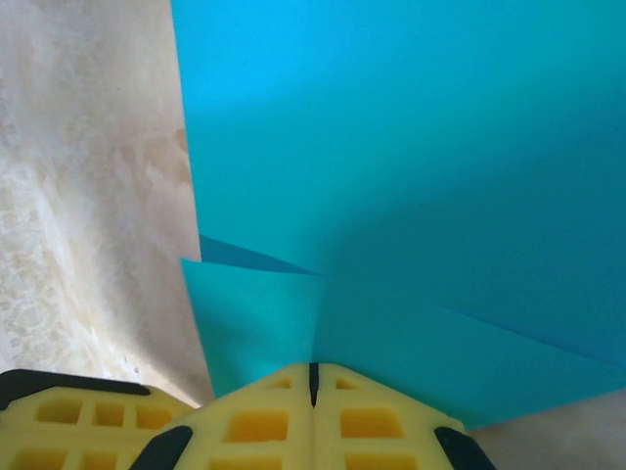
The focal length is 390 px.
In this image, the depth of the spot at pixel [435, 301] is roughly 0.071 meters.
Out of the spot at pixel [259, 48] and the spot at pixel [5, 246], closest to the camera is the spot at pixel [259, 48].
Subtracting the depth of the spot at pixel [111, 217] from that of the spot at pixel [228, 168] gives -0.054 meters.
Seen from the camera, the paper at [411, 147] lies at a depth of 0.067 meters.
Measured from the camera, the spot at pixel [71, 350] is 0.239 meters away.
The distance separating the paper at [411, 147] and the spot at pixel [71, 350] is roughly 0.256 meters.
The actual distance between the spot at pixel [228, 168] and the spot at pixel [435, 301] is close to 0.060 meters.
